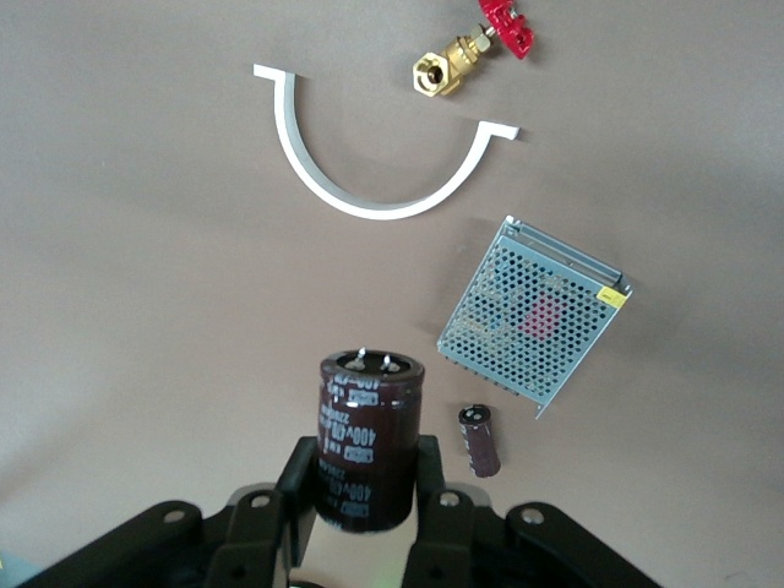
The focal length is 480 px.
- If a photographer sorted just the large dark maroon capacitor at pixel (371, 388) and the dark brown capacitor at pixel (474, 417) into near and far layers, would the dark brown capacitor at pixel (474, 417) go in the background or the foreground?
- The background
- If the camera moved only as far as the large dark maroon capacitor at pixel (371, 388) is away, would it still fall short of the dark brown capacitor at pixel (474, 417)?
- Yes
